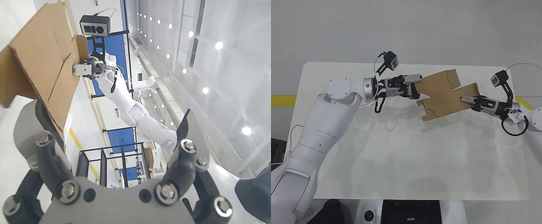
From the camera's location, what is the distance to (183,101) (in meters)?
5.845

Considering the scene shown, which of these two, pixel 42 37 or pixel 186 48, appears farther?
pixel 186 48

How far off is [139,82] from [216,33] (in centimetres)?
378.1

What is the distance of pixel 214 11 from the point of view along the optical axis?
376.9 cm

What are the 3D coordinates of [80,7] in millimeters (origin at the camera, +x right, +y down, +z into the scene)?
(-1031, -1977, 2195)

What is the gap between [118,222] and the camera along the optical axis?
53 mm

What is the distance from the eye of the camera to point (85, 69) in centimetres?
24.9

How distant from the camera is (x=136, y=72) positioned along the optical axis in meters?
6.841

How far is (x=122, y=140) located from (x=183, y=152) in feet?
13.266

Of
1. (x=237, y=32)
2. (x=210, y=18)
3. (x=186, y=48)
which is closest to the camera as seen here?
(x=237, y=32)

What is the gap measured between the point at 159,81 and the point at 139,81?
3.323 feet

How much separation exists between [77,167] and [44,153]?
236.4cm

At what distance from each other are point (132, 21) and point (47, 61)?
27.236ft

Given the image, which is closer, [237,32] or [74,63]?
[74,63]

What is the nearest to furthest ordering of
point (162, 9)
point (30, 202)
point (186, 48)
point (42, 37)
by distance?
point (30, 202) → point (42, 37) → point (186, 48) → point (162, 9)

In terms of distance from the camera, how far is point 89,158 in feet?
8.346

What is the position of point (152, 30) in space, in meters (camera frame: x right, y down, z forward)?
(0.946, -4.278, 6.740)

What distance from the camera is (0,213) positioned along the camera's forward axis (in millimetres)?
200

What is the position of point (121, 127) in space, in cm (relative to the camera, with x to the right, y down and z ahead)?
(-45.6, 48.2, 412.7)

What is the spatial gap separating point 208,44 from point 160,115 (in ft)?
11.507

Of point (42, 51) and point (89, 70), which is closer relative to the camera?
point (42, 51)

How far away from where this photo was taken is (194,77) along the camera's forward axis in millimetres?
5124

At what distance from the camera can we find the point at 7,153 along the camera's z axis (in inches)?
9.35
